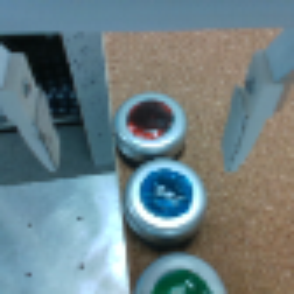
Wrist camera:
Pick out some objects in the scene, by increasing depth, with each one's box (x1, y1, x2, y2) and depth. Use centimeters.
green glitter jar: [133, 252, 228, 294], 26.9 cm
blue glitter jar: [122, 158, 206, 245], 29.2 cm

